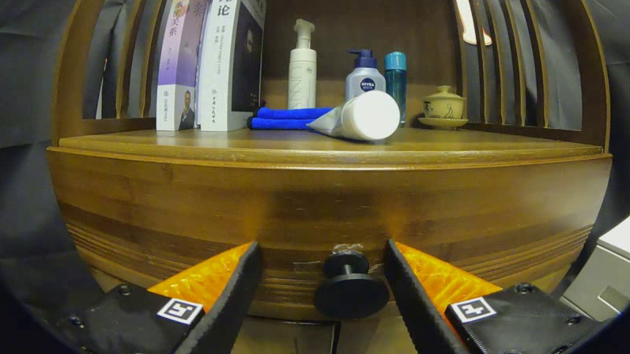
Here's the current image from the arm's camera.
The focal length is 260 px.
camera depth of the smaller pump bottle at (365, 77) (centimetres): 34.3
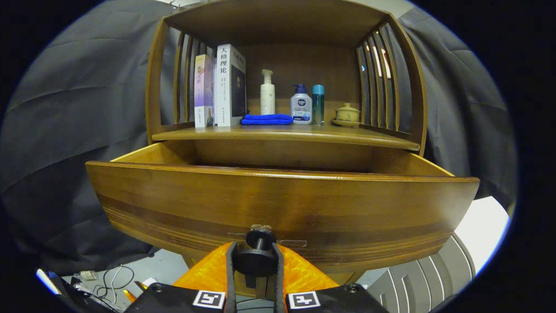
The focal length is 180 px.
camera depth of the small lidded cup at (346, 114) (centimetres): 48.6
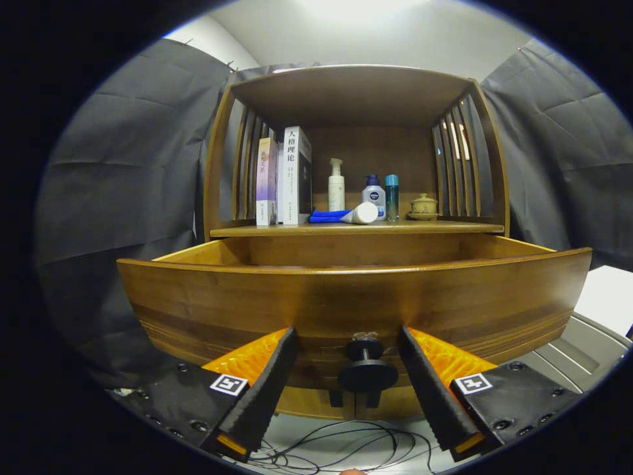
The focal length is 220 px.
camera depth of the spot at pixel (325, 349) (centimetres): 14.4
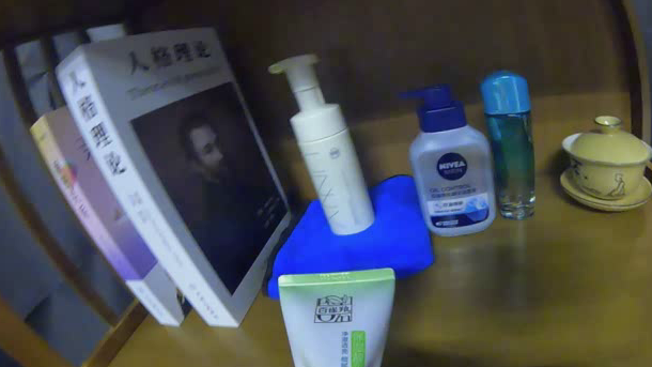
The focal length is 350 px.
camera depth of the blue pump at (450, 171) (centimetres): 24.7
